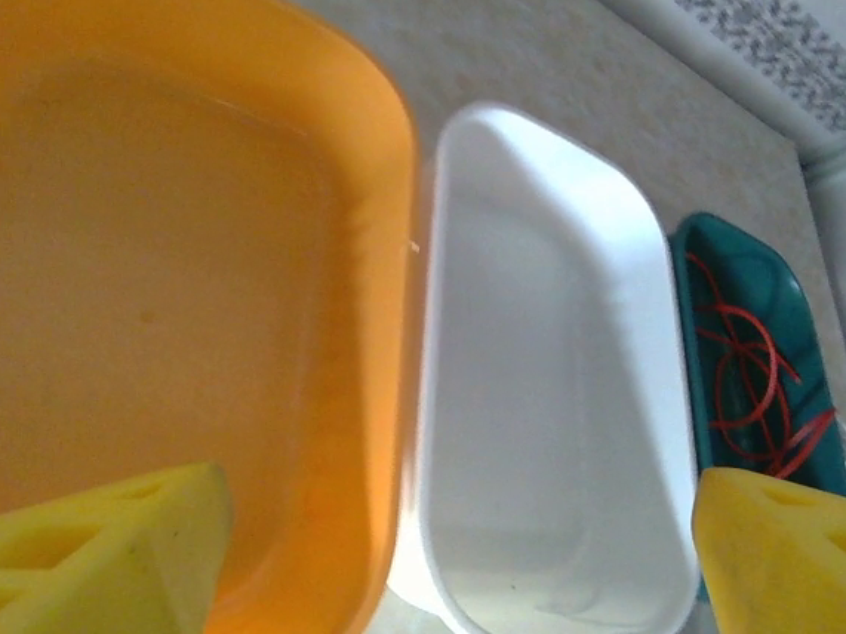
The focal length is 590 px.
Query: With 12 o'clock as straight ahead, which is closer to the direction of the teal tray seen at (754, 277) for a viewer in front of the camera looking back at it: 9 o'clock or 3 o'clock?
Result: 9 o'clock
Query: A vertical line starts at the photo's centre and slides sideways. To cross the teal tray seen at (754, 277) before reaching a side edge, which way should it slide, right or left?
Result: right
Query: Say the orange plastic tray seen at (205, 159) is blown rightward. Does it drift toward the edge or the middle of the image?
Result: the middle
